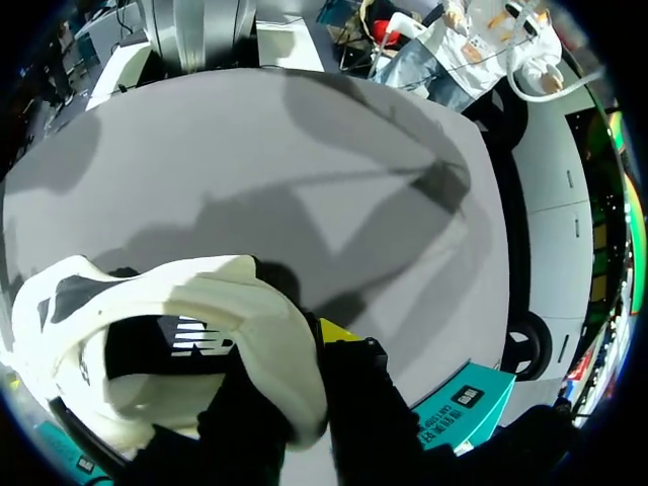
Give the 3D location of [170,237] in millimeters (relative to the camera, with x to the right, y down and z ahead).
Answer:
(-158, -6, 192)

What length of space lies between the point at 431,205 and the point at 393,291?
6.45 inches

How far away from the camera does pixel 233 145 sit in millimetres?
222

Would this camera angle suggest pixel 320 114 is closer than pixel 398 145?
Yes

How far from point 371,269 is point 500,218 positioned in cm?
50.1

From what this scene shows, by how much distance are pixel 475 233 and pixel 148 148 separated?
1.942 ft

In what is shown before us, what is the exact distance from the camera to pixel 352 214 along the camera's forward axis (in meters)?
0.27

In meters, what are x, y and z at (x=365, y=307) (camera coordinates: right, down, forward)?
(0.061, 0.083, 0.262)

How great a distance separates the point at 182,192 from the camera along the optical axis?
199 millimetres

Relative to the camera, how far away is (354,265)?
0.859 ft

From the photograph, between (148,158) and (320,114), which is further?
(320,114)

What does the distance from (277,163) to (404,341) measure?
1.004 ft

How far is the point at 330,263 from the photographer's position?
251 mm

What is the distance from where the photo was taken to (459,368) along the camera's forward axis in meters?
0.34

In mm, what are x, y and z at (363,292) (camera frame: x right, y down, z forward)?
(60, 63, 264)

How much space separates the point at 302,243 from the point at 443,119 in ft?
1.47

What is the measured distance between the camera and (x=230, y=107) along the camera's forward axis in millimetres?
222

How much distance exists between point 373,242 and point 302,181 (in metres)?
0.12

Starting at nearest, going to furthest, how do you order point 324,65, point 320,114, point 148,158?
1. point 148,158
2. point 320,114
3. point 324,65

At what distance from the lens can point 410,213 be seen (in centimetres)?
30.2

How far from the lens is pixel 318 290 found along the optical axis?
244 millimetres

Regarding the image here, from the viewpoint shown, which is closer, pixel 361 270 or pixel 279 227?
pixel 279 227

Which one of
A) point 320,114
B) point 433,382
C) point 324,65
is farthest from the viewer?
point 324,65
